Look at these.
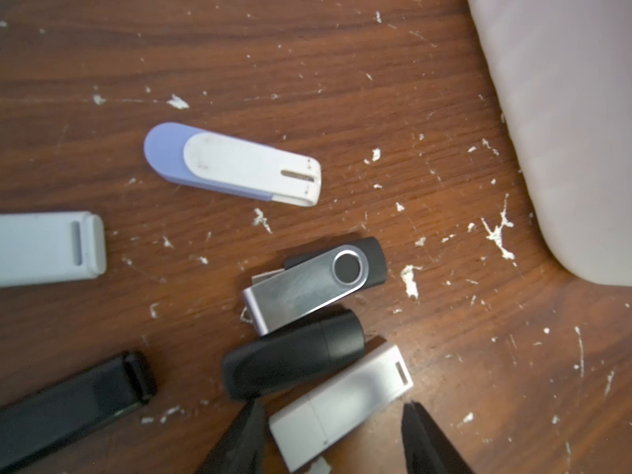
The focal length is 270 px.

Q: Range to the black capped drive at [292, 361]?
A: 9.1 cm.
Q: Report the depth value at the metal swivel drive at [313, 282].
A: 9.6 cm.
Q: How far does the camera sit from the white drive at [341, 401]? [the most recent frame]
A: 9.6 cm.
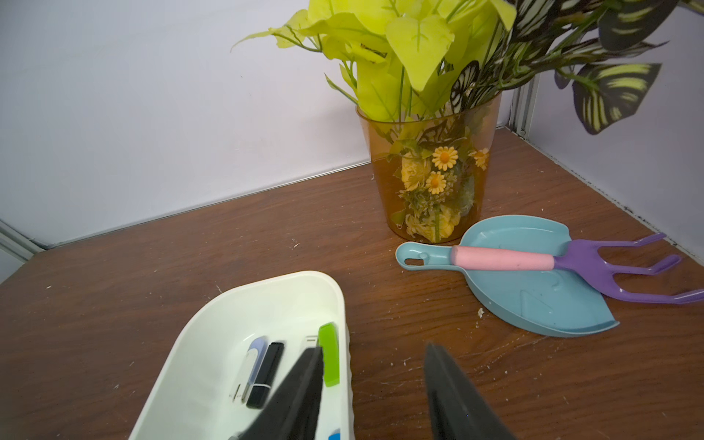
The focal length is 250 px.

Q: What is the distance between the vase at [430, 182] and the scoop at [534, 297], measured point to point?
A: 15.7 cm.
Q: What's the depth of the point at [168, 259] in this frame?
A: 47.0 cm.
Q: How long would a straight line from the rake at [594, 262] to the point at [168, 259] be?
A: 65.5 cm.
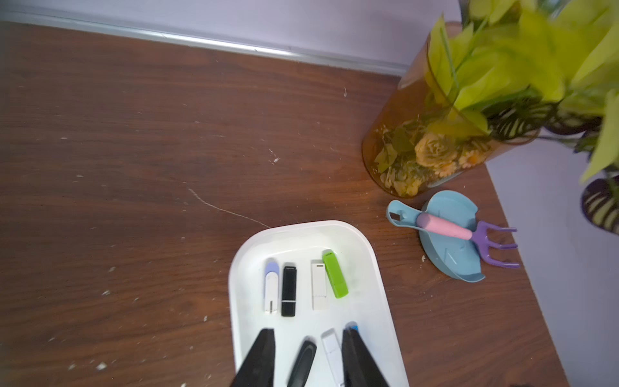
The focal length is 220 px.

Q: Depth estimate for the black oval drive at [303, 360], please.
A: 25.3 cm.
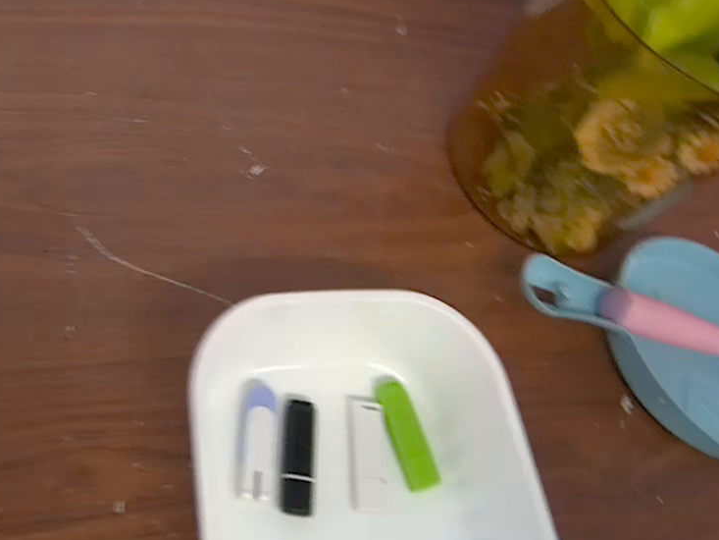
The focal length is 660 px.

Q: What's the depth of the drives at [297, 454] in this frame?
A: 36.5 cm.
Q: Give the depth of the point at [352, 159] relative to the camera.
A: 46.9 cm.
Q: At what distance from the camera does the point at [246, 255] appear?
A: 40.9 cm.
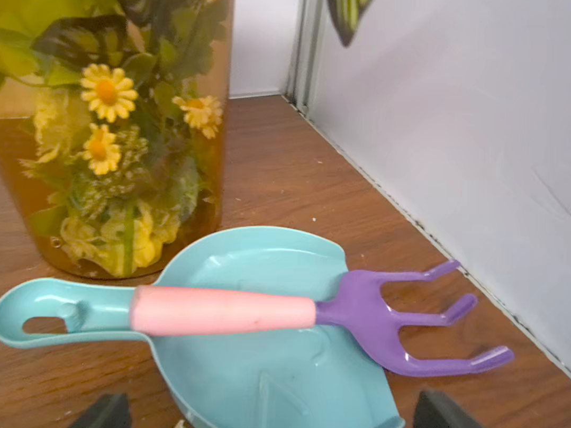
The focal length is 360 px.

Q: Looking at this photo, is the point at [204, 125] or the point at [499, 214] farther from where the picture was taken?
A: The point at [499, 214].
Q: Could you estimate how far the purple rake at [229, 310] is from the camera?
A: 20.2 cm.
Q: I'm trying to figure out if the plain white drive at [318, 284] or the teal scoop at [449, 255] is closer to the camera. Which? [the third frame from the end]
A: The plain white drive.
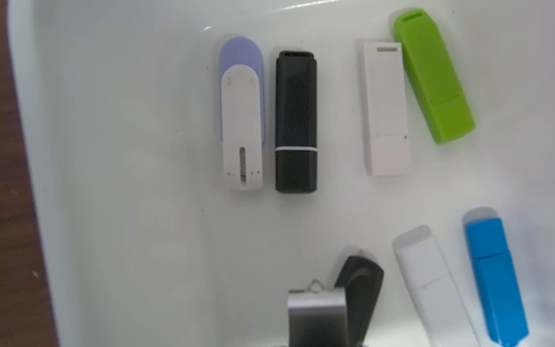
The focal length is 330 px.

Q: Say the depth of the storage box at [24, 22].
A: 7.5 cm.
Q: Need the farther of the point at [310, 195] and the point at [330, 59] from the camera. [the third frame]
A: The point at [330, 59].
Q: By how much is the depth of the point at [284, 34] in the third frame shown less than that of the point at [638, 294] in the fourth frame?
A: 11.3 cm.
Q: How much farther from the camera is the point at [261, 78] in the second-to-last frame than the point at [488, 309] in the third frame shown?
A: 16.2 cm.
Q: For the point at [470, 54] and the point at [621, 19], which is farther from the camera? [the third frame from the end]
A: The point at [470, 54].
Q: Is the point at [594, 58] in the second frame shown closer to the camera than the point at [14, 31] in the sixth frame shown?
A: No.
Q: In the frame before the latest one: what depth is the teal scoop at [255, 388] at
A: 19.5 cm.
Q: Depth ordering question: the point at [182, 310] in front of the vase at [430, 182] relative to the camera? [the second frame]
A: No.
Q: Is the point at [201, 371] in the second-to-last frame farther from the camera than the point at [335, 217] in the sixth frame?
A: Yes.
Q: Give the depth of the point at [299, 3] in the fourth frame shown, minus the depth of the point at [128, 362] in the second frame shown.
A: 18.7 cm.
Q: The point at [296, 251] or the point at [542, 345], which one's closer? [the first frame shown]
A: The point at [296, 251].
